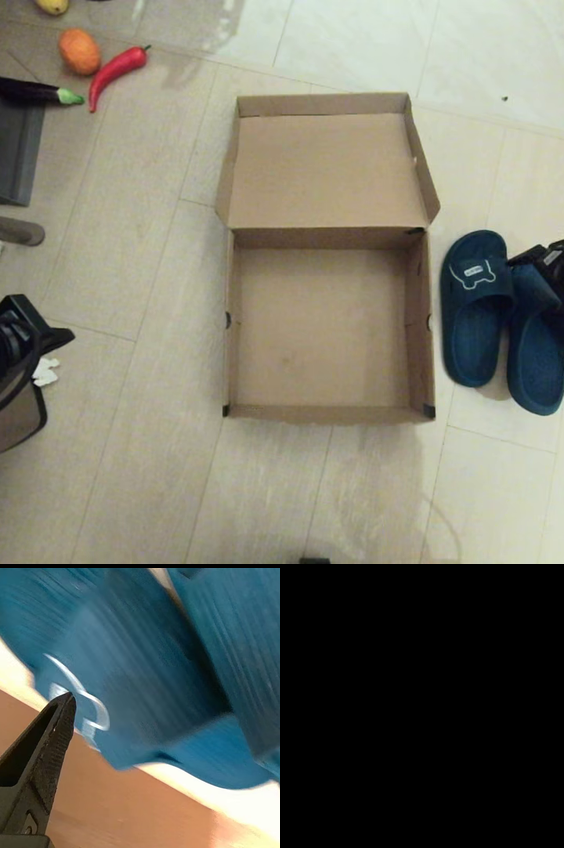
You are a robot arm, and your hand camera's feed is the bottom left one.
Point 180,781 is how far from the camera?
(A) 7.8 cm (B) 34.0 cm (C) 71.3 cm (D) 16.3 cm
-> B
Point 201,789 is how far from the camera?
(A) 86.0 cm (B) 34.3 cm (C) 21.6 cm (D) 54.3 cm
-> B
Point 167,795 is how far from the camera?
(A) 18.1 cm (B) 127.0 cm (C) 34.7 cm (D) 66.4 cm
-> C
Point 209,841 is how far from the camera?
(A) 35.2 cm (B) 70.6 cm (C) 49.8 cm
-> A
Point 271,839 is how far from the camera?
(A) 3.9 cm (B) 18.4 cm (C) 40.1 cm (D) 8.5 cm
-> C
